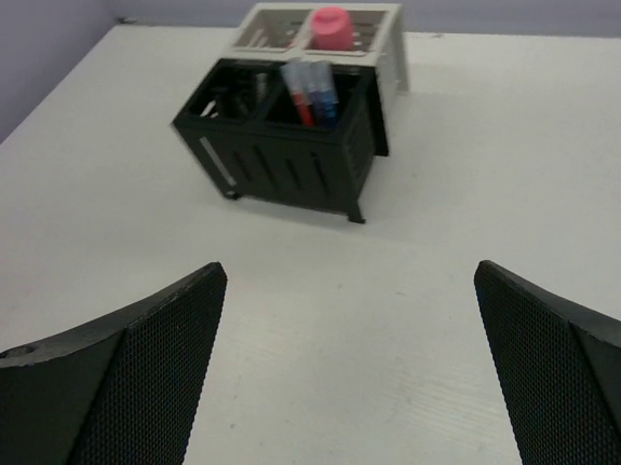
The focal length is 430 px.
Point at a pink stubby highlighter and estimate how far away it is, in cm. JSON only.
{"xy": [332, 28], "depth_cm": 43.8}
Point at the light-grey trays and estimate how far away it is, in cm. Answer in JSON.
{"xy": [383, 44], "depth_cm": 44.7}
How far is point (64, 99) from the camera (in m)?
0.72
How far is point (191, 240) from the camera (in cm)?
50.2
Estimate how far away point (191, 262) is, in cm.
48.3
